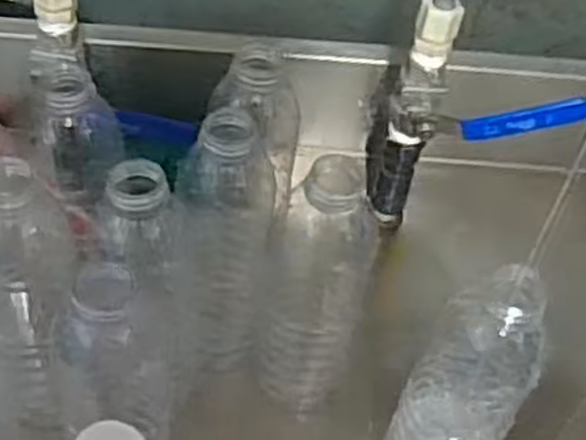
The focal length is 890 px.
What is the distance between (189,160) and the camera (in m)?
0.501

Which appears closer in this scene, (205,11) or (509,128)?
(509,128)

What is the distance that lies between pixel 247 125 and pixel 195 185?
4.5 cm

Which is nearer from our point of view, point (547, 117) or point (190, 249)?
point (190, 249)

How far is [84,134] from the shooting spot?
514 mm

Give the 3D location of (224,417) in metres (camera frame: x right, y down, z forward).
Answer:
(-0.056, 0.161, 0.726)

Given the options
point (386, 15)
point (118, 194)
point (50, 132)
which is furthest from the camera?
point (386, 15)

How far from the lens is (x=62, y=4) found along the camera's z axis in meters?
0.561

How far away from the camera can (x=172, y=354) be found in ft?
1.808

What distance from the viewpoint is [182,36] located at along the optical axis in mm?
723

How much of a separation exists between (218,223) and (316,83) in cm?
29.3

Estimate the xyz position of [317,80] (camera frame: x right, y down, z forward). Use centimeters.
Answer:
(2.2, -12.3, 78.7)

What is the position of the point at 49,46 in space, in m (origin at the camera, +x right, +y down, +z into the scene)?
(-0.162, -0.115, 0.585)

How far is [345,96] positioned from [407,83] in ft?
0.591

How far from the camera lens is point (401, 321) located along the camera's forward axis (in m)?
0.752

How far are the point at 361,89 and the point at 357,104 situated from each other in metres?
0.013

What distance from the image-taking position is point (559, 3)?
0.764m

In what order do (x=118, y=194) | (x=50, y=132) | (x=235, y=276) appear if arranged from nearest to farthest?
(x=118, y=194)
(x=50, y=132)
(x=235, y=276)

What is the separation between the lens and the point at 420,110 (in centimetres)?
61.2

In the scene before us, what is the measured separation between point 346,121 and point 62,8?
1.016ft

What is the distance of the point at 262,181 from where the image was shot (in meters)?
0.552

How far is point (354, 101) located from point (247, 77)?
289 mm

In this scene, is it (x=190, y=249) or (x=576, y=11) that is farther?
(x=576, y=11)
